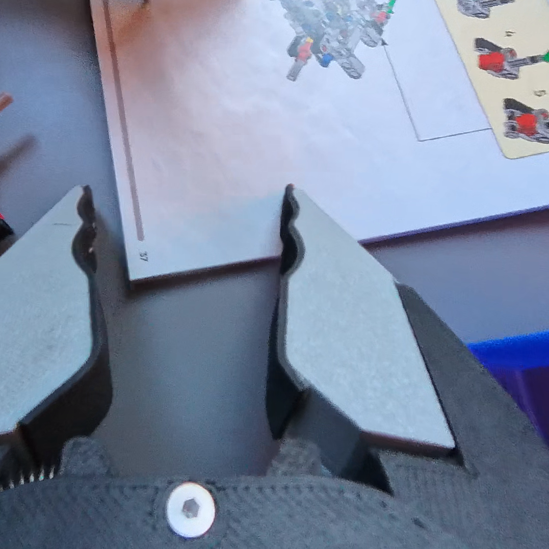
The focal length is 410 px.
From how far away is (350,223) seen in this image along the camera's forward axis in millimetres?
159

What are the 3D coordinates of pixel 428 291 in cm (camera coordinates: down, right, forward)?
(0.4, 5.1, 16.2)

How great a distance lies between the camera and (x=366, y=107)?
0.550 ft

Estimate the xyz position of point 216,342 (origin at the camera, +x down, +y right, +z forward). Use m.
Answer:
(0.022, -0.022, 0.145)

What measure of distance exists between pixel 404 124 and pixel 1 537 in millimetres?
173

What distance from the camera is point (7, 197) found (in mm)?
138

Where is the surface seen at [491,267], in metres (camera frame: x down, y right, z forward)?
(-0.005, 0.074, 0.168)

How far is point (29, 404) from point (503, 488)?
0.227 feet

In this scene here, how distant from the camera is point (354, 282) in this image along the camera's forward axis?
0.10 metres

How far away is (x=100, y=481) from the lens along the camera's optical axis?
52mm

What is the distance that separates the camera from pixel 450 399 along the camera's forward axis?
0.255 feet

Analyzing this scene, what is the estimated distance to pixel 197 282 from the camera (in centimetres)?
14.6

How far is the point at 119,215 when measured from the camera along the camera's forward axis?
14.5 centimetres

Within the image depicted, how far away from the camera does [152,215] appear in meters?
0.14
